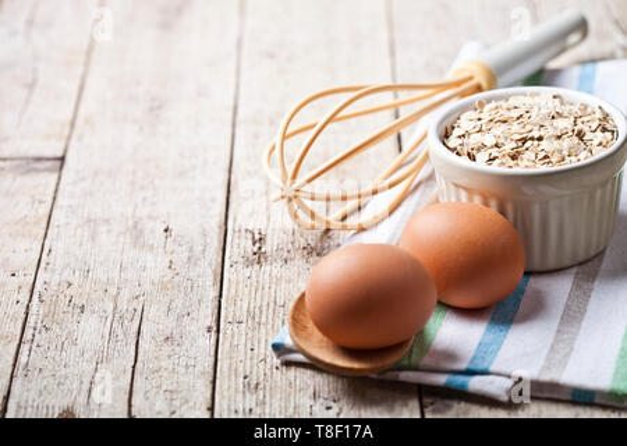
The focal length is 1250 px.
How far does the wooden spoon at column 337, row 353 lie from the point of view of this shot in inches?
21.1

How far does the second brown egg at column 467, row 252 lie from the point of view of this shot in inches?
21.6

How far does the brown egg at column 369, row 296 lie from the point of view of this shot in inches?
20.4

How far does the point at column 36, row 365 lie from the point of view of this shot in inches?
21.9

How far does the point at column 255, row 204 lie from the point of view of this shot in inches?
26.6

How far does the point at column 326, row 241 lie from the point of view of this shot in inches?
25.2

